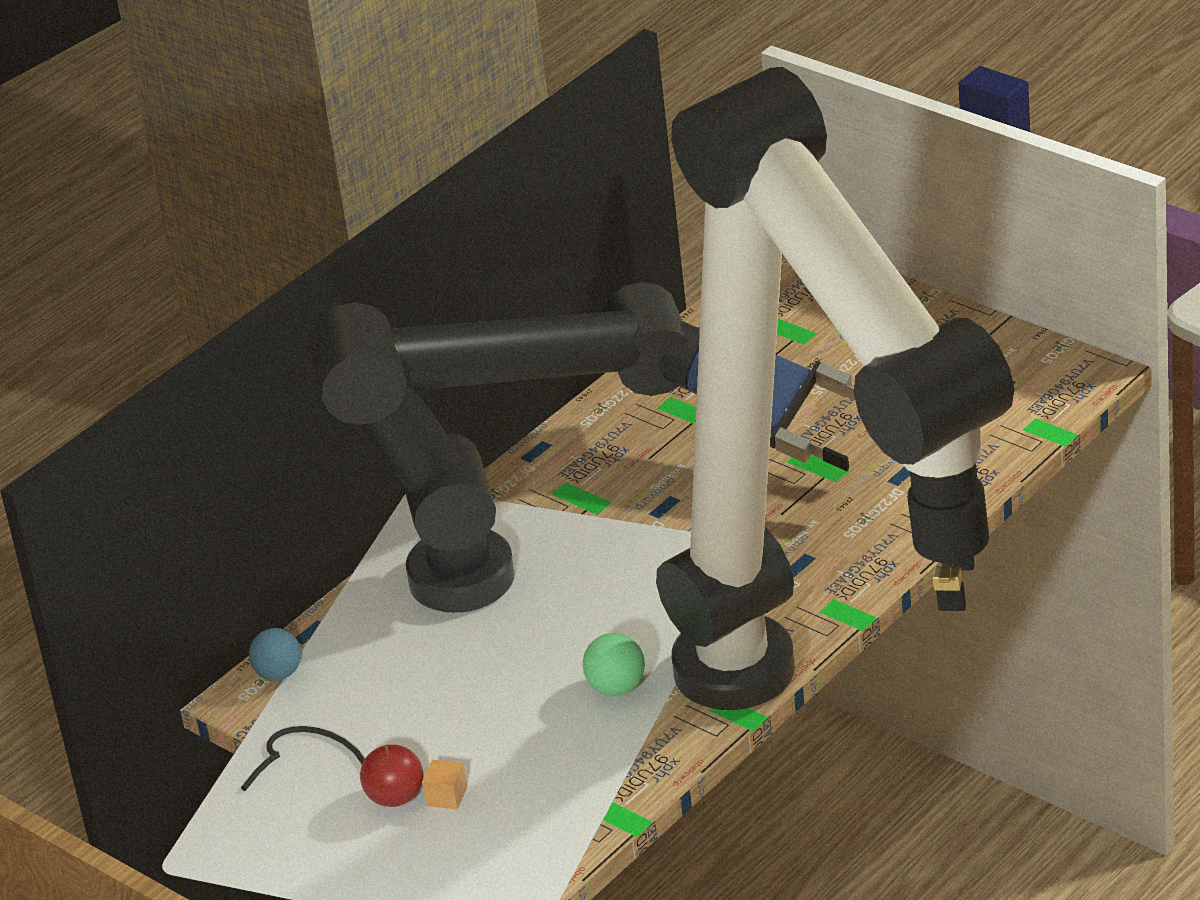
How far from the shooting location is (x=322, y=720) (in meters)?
4.04

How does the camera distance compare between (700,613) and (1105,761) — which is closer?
(700,613)

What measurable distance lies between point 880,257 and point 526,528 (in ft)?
3.06

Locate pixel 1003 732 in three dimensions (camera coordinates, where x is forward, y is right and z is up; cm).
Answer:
(493.5, 53.0, -37.1)

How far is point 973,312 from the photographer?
4509mm

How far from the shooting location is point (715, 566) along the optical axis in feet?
12.74

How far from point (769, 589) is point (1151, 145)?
2.44 m

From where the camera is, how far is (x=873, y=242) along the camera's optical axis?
11.301 feet

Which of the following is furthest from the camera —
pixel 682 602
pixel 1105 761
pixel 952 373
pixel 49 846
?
pixel 1105 761

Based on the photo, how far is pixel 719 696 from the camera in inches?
156.14

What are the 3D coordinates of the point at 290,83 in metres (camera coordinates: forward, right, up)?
(5.285, -0.435, 0.515)

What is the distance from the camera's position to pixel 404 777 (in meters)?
3.88

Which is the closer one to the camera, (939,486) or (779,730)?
(939,486)

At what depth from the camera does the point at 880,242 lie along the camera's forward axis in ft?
15.03

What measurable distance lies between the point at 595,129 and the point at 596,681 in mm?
920

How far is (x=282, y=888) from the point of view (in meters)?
3.83

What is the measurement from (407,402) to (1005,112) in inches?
85.35
